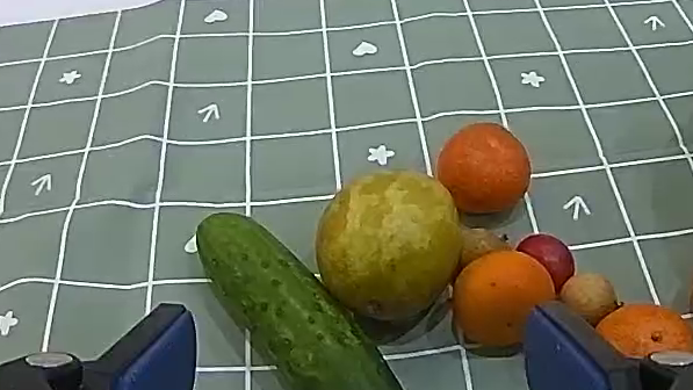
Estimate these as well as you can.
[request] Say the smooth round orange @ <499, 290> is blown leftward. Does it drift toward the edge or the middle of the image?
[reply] the middle
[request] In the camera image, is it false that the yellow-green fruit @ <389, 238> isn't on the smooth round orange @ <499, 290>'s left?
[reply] yes
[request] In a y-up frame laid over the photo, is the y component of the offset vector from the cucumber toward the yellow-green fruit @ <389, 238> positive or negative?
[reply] positive
